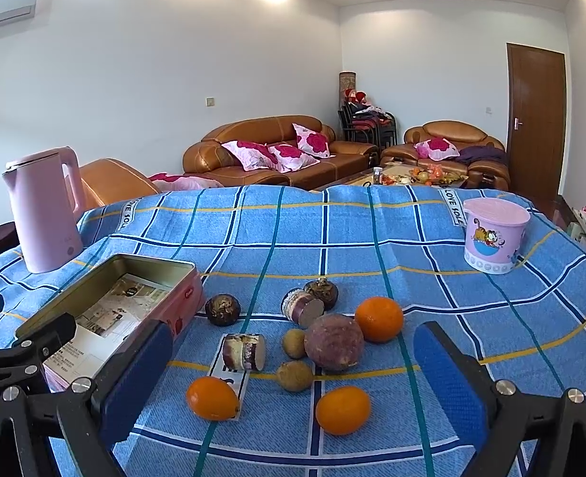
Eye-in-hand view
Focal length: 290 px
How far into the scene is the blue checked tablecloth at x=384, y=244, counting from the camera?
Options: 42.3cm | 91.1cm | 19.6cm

42.3cm

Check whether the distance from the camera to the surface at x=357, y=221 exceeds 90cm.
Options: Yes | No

No

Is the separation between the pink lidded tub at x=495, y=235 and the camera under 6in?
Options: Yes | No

No

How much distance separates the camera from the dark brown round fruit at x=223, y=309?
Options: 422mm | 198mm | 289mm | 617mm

289mm

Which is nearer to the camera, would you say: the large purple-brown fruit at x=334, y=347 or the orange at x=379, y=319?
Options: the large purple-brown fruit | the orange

the large purple-brown fruit

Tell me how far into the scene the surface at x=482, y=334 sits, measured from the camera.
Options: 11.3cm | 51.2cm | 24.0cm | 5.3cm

24.0cm

